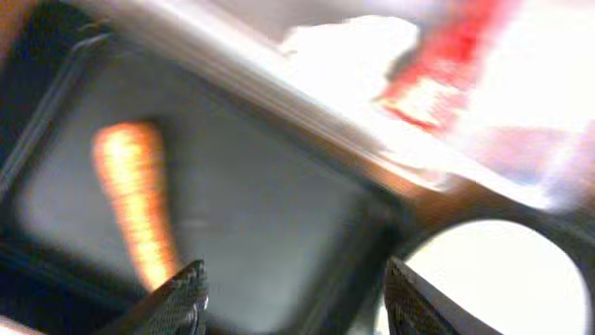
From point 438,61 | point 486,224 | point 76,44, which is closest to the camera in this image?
point 76,44

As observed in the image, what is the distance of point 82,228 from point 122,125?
78 millimetres

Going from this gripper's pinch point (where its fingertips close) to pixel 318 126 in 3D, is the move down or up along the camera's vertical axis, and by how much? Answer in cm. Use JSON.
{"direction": "up", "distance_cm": 6.5}

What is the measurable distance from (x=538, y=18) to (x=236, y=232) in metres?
0.290

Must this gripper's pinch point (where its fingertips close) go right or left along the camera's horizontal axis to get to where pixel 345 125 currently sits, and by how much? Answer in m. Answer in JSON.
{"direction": "right", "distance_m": 0.036}

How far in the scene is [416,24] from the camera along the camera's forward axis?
0.740 feet

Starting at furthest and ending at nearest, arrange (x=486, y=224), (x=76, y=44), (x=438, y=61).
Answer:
1. (x=486, y=224)
2. (x=438, y=61)
3. (x=76, y=44)

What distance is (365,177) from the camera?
0.233m

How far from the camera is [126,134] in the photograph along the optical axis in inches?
7.56

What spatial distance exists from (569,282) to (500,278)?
7.2 centimetres

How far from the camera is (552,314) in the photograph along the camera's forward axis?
27.0 centimetres

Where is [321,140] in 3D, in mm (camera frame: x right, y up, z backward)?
(17, 20, -225)

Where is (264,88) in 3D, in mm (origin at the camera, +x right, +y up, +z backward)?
(-24, 56, -214)

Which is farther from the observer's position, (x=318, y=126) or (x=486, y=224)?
(x=486, y=224)

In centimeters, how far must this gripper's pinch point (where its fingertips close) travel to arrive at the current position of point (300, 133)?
14.0

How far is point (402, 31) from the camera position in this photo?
0.224m

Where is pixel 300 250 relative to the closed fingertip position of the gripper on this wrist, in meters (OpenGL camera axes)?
(0.003, -0.030, -0.137)

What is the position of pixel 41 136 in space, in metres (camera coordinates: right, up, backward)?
(-0.171, 0.021, -0.198)

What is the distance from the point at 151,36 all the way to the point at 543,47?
29.9 cm

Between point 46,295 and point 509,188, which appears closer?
point 46,295

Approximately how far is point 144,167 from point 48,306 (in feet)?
0.355

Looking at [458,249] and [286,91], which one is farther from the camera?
[458,249]

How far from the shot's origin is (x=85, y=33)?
19.4 cm

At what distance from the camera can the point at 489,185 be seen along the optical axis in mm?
249

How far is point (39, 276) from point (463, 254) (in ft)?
1.039

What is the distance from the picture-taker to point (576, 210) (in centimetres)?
26.5

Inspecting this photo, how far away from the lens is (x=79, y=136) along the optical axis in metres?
0.201
